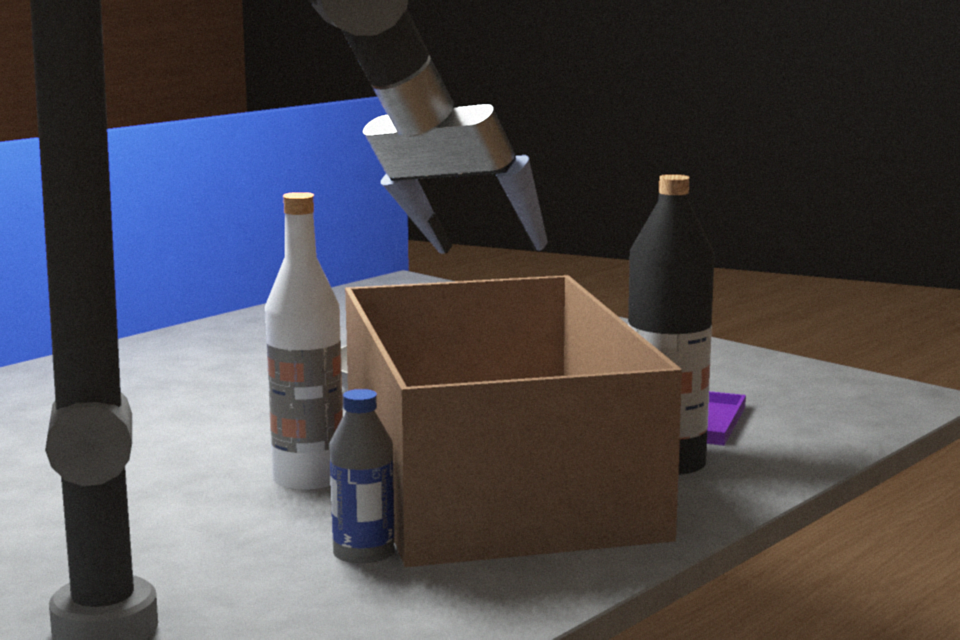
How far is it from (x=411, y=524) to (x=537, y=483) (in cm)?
12.1

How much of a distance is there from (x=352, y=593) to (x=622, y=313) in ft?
10.816

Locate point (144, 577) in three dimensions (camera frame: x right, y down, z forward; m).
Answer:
(-0.301, 0.231, 1.318)

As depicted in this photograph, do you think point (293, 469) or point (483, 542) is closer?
point (483, 542)

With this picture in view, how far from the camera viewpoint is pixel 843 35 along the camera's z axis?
475.4cm

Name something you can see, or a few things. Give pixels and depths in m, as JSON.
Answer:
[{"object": "bottle", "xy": [677, 305], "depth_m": 1.508}]

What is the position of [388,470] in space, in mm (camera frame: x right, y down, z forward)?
(-83, 137, 1337)

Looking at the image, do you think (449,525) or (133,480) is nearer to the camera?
(449,525)

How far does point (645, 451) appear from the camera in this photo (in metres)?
1.360

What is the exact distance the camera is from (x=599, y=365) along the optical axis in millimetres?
1584

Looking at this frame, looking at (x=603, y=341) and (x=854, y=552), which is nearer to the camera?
(x=603, y=341)

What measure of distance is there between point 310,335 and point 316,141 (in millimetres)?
856

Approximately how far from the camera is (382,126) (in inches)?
45.76

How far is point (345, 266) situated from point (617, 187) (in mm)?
2926

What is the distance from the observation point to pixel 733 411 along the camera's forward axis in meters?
1.709

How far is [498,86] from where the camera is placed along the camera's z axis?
5.275 m

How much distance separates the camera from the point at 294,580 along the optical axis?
4.301 feet

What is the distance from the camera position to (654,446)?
1.360 meters
